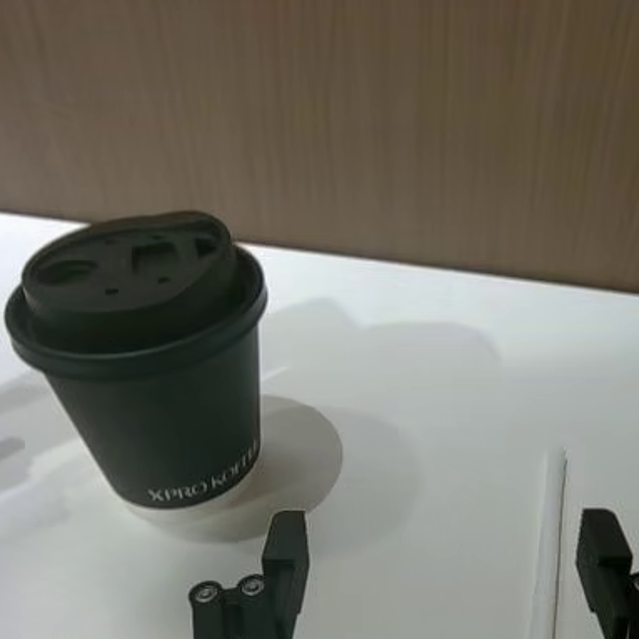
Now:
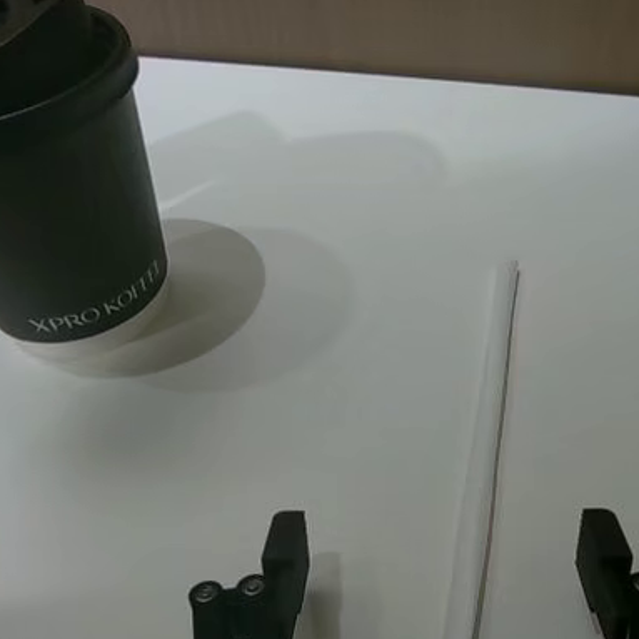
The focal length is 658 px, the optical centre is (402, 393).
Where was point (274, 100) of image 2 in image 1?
[347, 288]
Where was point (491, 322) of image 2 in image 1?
[542, 506]
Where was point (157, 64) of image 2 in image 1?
hidden
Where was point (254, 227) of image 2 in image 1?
[331, 406]
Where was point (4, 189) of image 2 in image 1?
[158, 394]
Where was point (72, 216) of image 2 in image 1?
[203, 412]
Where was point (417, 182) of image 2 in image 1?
[474, 370]
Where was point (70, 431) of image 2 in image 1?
[172, 590]
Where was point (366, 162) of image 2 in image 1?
[428, 350]
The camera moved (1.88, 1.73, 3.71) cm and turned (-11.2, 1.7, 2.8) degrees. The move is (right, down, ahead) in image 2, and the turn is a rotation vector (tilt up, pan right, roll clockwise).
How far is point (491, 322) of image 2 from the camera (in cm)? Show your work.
Same point in image 1: (542, 506)
Lens distortion: small
With the camera's turn undone = (542, 506) rotated by (11.2, -1.7, -2.8) degrees = (522, 370)
Parallax in y = 370 - 322 = 48 px
Pixels from centre = 370 - 393 = -23 px
Depth = (focal length * move down - pixels from centre * move ahead) / parallax = (658 * 1.73 - (-23) * 3.71) / 48 = (1138.34 - (-85.33)) / 48 = 1223.67 / 48 = 25.5 cm
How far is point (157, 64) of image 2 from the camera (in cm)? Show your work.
Same point in image 1: hidden, so can't triangulate
Depth ~ 40.2 cm
